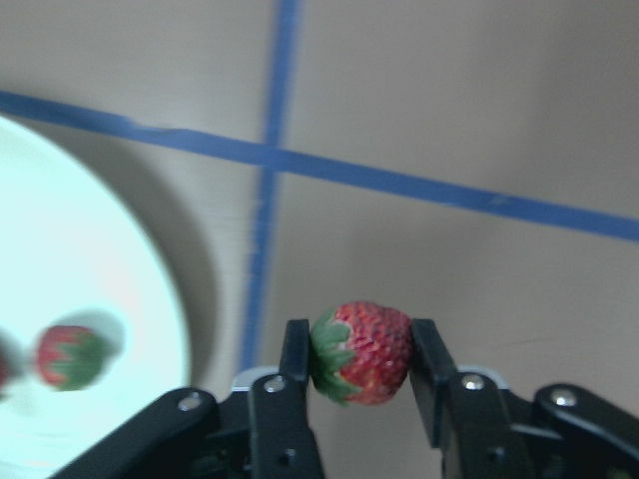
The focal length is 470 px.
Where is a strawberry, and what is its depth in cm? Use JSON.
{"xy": [362, 339], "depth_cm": 13.5}
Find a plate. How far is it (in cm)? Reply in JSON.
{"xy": [81, 263], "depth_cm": 20.8}
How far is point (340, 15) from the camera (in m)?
0.18
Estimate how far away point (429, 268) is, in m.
0.21
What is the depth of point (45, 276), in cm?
20.8
